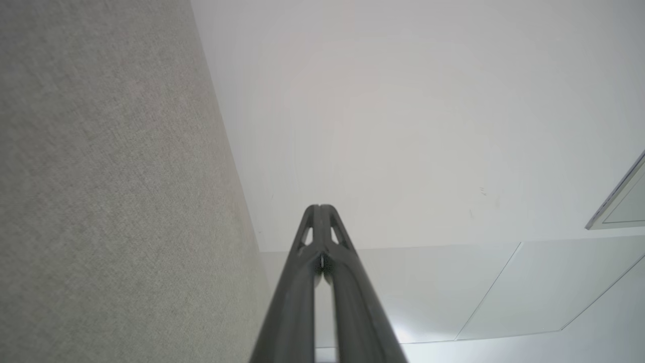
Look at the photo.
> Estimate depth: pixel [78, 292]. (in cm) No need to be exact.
14
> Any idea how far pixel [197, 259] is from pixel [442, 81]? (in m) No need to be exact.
0.49
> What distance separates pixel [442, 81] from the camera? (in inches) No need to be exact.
18
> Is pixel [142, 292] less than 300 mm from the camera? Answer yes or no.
Yes.
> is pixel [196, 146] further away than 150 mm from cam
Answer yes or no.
Yes.
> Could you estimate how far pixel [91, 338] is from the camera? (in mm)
147
